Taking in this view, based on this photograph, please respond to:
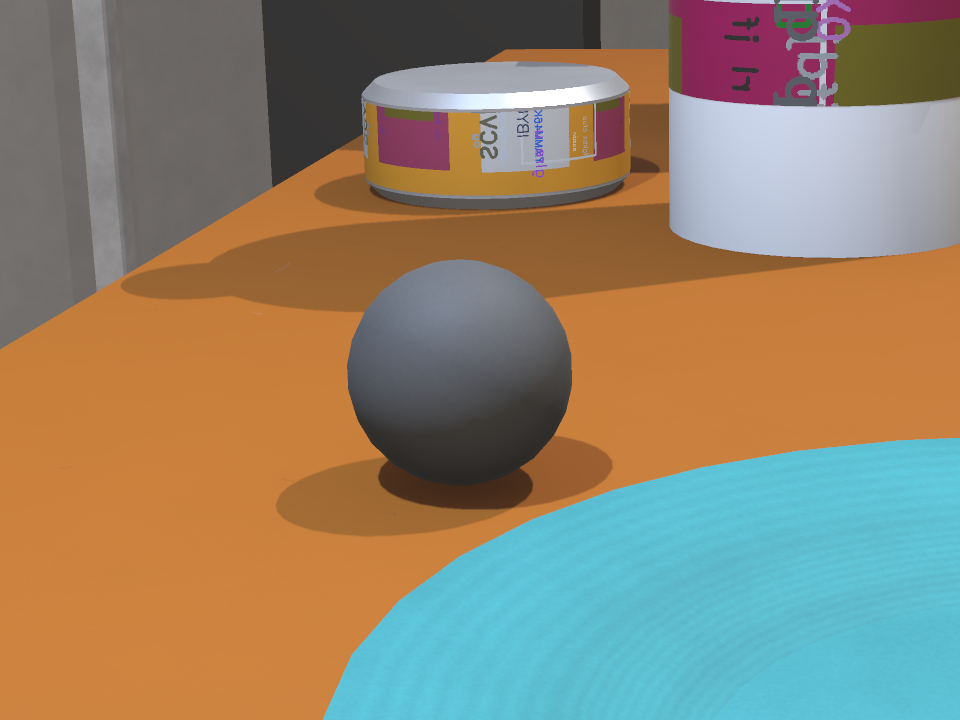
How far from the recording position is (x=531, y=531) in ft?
0.918

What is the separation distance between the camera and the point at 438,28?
2.172 m

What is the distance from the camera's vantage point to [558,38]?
7.039 feet

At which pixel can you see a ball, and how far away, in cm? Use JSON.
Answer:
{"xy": [459, 372], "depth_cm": 32.1}

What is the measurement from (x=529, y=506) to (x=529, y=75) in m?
0.303

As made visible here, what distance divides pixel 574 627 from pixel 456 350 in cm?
7.8

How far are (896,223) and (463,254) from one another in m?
0.116

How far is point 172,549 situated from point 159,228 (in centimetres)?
281.5

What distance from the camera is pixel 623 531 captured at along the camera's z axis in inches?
11.12

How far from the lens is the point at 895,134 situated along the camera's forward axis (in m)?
0.500

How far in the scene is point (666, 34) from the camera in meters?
4.054

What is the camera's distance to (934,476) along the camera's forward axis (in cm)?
30.3

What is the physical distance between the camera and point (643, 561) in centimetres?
27.5

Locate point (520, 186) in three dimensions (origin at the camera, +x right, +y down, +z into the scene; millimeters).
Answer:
(12, -52, 578)

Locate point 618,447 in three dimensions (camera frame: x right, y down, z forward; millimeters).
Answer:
(26, 16, 361)

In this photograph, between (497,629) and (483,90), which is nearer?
(497,629)

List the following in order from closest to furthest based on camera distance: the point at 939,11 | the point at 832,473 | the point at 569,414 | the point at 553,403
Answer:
the point at 832,473 < the point at 553,403 < the point at 569,414 < the point at 939,11

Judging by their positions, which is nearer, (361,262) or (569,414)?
(569,414)
